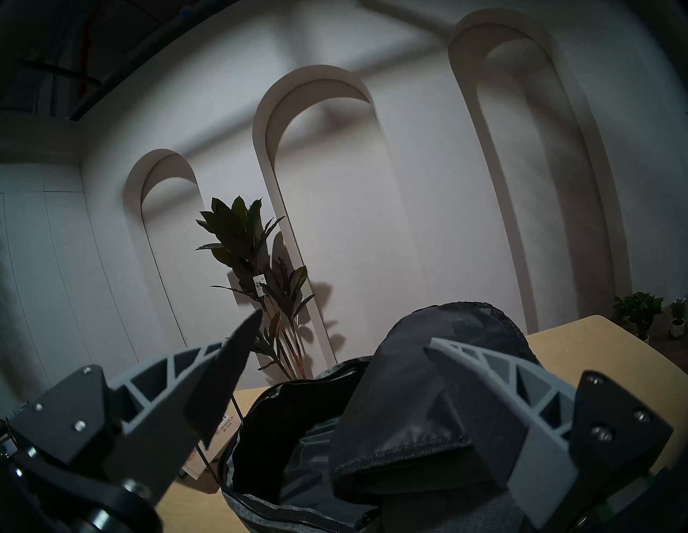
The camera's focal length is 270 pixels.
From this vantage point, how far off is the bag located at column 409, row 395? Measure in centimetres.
It's roughly 21.8 centimetres from the lens.
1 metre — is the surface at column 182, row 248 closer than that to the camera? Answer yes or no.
no
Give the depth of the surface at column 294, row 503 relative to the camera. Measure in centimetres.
Somewhere near 31.0 centimetres.
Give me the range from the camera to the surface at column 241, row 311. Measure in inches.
71.3 inches or so.
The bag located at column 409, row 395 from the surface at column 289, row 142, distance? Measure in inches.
Around 74.8 inches.
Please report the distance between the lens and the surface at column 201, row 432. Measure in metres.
Approximately 0.077 metres.
